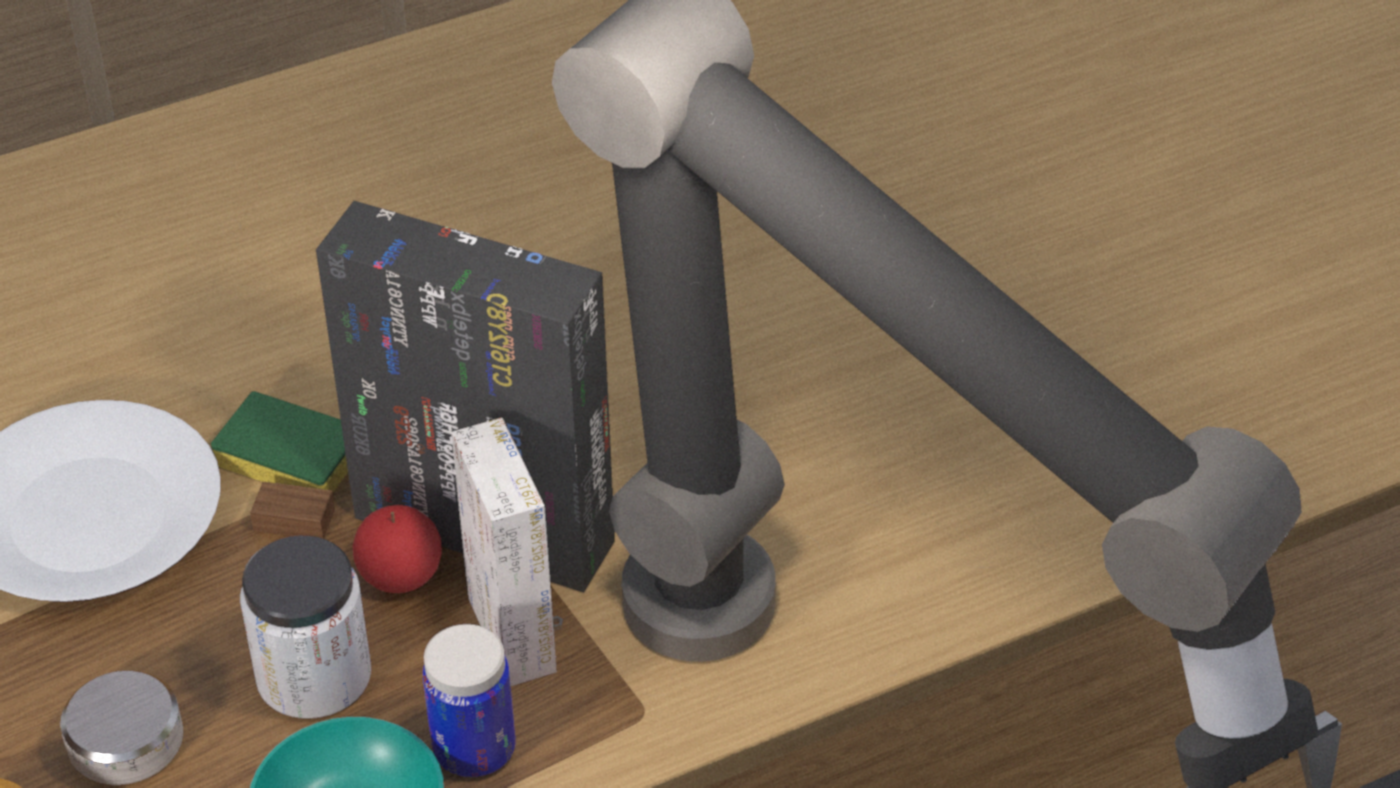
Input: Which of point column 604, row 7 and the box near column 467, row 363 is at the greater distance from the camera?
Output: Point column 604, row 7 is further.
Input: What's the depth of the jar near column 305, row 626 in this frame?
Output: Depth: 1.97 m.
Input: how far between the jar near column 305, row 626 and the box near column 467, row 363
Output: That's roughly 0.22 m.
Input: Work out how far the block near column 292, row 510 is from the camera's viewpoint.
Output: I'd estimate 2.16 m.
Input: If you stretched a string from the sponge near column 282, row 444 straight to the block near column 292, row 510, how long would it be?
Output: Close to 0.07 m.
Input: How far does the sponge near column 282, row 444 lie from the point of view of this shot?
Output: I'd say 2.21 m.
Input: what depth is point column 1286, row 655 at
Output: Approximately 2.88 m.
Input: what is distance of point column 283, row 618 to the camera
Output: It's 1.96 m away.
